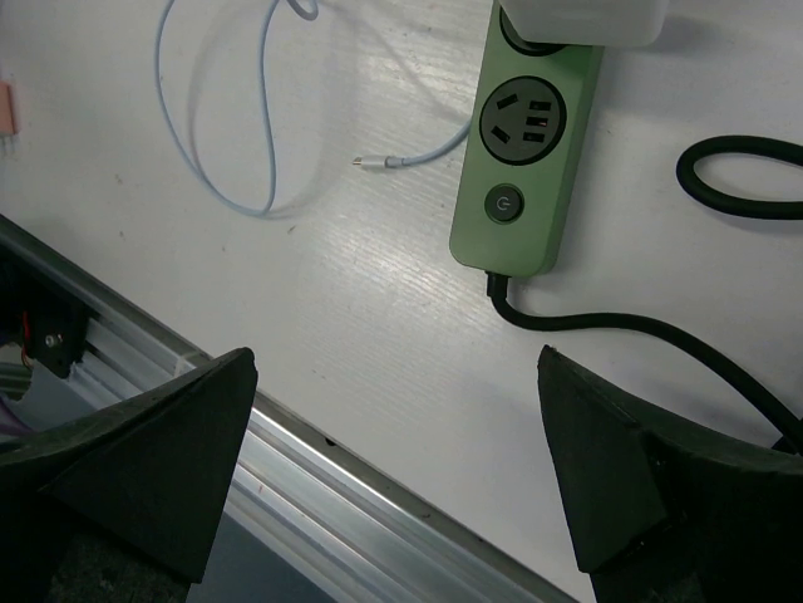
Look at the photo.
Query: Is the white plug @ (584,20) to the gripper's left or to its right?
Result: right
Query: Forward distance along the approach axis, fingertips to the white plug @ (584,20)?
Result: around 0.099 m
